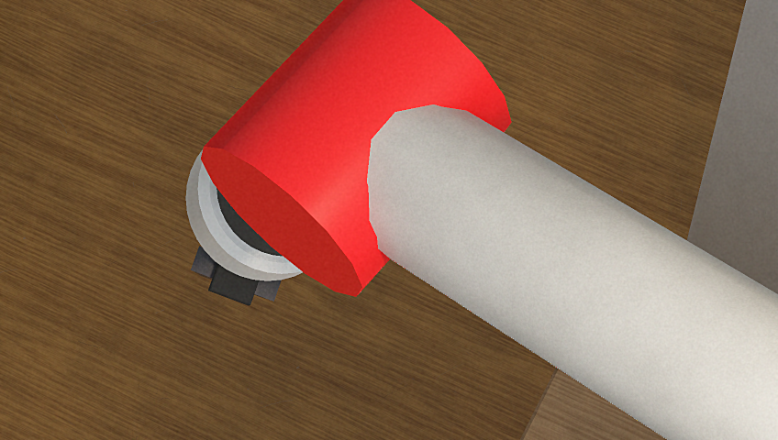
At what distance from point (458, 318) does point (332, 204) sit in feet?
4.432

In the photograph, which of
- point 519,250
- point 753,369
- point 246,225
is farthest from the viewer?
point 246,225

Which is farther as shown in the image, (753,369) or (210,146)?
(210,146)

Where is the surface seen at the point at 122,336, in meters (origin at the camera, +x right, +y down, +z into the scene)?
(-0.260, 0.114, 2.174)

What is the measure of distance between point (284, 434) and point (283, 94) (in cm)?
131.3

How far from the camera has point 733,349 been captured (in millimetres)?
747

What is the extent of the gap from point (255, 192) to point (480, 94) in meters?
0.094

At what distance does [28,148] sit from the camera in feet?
7.393

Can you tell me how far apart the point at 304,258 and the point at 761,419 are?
0.716ft

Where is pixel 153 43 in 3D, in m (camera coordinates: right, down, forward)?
(-0.242, -0.182, 2.294)

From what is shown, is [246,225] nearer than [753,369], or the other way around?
[753,369]

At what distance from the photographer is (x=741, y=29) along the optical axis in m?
1.585

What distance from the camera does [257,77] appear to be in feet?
7.466

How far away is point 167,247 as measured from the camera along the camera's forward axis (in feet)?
7.244

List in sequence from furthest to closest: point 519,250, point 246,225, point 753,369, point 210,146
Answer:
point 246,225 → point 210,146 → point 519,250 → point 753,369

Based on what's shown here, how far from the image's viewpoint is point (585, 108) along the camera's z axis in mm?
2251

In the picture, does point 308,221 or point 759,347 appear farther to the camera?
point 308,221

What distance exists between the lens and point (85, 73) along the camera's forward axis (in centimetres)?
228.4

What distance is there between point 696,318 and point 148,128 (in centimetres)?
154.6

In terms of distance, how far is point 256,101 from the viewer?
2.799 feet

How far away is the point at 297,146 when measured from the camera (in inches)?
32.61

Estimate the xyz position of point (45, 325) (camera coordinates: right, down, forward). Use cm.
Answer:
(-33.6, 10.4, 218.0)

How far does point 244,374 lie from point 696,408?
56.19 inches
